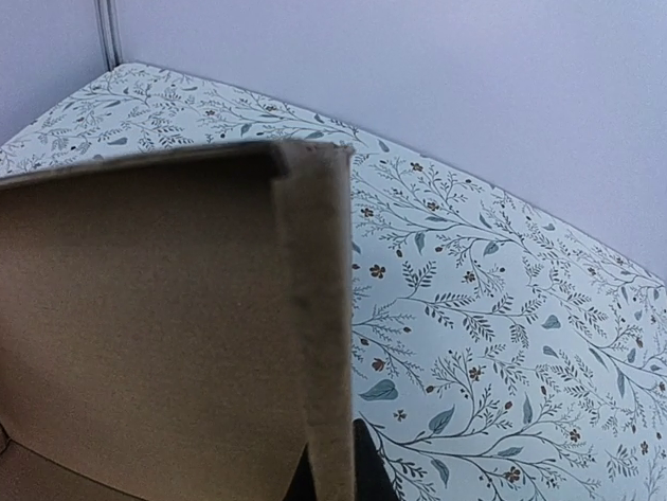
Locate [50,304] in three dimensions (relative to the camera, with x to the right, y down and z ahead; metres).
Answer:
(-0.122, 0.023, 0.122)

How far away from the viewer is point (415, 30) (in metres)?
0.385

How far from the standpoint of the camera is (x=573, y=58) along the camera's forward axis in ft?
1.052

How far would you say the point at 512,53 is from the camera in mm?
354

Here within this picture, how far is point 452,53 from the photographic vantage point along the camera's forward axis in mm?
387

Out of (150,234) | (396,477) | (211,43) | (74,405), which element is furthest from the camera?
(211,43)

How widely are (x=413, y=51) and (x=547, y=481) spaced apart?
0.507 metres

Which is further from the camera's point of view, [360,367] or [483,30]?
[483,30]

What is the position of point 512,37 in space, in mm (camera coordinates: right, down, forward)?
(212, -251, 339)

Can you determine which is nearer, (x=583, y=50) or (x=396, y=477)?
(x=396, y=477)

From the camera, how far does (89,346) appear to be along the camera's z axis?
12.4 centimetres

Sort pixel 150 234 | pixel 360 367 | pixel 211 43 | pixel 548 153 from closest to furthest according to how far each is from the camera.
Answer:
1. pixel 150 234
2. pixel 360 367
3. pixel 548 153
4. pixel 211 43

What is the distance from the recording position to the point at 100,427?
13.8 centimetres

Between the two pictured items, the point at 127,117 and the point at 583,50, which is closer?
the point at 583,50

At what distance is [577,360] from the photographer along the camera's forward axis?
1.098 feet

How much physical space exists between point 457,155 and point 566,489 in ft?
1.458

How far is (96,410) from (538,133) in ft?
1.725

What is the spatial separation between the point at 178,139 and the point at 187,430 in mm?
420

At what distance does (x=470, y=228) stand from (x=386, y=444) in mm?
280

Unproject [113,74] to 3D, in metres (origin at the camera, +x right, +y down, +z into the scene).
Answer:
(-0.421, -0.335, 0.546)

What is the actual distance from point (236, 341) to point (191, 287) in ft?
0.077

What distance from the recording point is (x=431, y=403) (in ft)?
0.954

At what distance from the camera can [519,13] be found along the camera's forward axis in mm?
315
